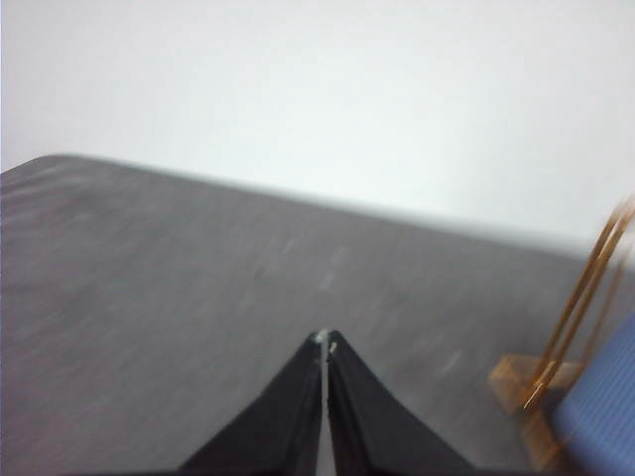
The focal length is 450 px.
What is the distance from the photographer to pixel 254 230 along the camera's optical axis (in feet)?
2.01

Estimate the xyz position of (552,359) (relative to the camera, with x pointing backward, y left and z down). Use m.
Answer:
(-0.369, -0.185, 0.099)

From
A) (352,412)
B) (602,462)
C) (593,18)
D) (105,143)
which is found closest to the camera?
(352,412)

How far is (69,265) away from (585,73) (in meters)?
0.70

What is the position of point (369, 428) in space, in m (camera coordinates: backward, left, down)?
(-0.077, -0.008, 0.032)

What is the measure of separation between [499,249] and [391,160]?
0.26 meters

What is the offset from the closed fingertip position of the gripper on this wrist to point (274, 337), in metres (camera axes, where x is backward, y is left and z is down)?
(-0.281, 0.046, 0.059)

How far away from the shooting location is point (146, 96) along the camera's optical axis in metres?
0.67

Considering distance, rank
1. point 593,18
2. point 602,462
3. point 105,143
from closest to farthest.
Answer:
point 602,462
point 593,18
point 105,143

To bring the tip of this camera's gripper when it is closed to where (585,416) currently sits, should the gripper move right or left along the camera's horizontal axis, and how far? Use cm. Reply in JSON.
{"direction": "right", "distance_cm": 16.8}

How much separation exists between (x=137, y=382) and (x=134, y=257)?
0.19 m

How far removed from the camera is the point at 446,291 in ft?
1.91

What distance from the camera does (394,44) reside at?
644mm

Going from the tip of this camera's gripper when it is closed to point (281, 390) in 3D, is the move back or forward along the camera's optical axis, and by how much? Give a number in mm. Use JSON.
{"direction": "back", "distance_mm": 33}

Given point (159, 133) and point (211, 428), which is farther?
point (159, 133)

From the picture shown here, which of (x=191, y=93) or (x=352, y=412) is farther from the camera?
(x=191, y=93)

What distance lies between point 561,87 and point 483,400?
1.610 feet

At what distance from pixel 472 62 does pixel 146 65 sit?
470 millimetres

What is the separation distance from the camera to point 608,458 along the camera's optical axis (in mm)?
276

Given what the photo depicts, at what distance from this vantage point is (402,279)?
58.2 cm

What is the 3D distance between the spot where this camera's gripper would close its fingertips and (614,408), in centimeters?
24.9

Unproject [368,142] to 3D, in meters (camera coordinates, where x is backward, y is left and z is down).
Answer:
(-0.709, -0.069, -0.152)

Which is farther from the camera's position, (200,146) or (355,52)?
(200,146)

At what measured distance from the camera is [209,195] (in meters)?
0.70

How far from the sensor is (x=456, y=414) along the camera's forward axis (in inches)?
14.54

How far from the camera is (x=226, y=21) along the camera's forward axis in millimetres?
632

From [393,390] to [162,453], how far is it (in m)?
0.19
